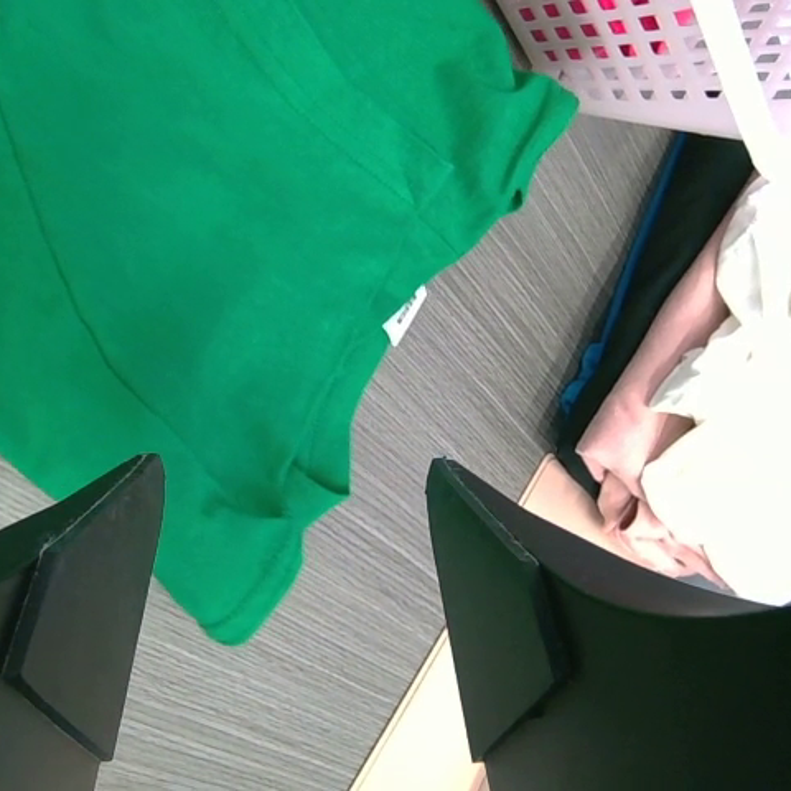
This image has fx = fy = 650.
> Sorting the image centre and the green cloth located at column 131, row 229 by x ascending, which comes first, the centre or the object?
the object
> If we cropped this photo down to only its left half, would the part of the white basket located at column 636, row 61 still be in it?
no
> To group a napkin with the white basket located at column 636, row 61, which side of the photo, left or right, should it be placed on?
right
